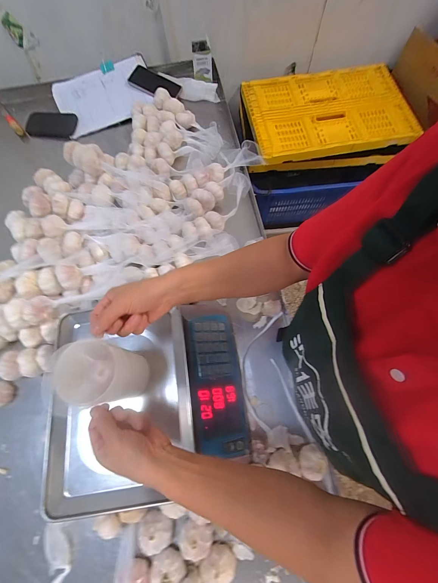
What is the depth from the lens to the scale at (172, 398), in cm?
48.8
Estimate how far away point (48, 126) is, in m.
0.81
